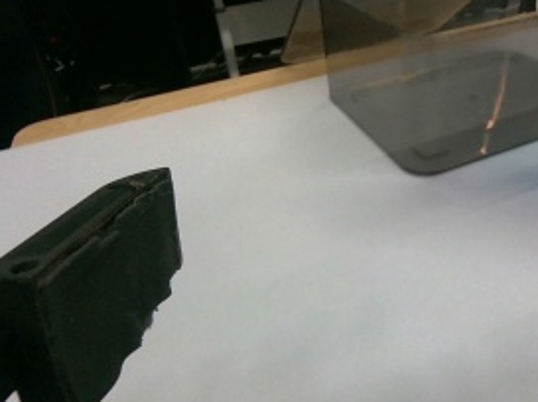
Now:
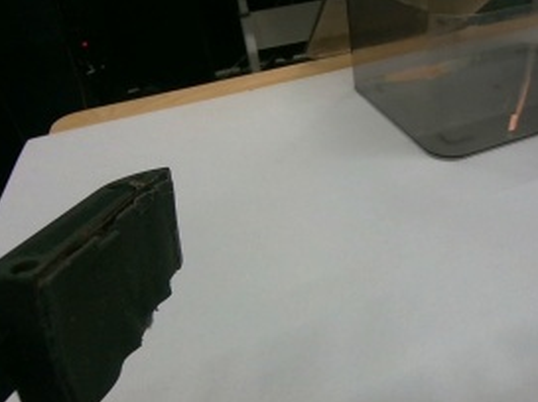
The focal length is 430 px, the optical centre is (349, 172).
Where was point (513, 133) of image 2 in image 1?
[487, 147]
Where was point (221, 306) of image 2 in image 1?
[193, 338]
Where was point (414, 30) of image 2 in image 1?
[389, 46]
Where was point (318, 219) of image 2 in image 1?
[293, 241]
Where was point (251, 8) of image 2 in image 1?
[226, 4]
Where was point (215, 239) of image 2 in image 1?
[187, 264]
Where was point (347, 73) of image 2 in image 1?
[322, 82]
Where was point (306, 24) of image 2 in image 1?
[284, 20]
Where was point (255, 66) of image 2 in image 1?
[231, 62]
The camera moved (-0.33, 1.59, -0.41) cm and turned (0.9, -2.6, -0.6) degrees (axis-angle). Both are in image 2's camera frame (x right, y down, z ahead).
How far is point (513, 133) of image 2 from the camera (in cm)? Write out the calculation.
Match in image 1: (487, 147)
Lens distortion: small
Without the rotation = (487, 147) rotated by (-0.9, 2.6, 0.6) degrees = (509, 155)
Shift in y = 155 - 133 = 22 px
Pixels from centre = 155 - 172 = -17 px
Depth = (focal length · move down - pixels from centre · move ahead) / shift = (430 · 1.59 - (-17) · (-0.41)) / 22 = (683.7 - 6.97) / 22 = 676.73 / 22 = 30.8 cm
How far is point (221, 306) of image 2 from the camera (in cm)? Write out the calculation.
Match in image 1: (193, 338)
Lens distortion: small
Without the rotation = (193, 338) rotated by (-0.9, 2.6, 0.6) degrees = (212, 342)
Shift in y = 342 - 306 = 36 px
Pixels from centre = 342 - 172 = 170 px
Depth = (focal length · move down - pixels from centre · move ahead) / shift = (430 · 1.59 - 170 · (-0.41)) / 36 = (683.7 - (-69.7)) / 36 = 753.4 / 36 = 20.9 cm
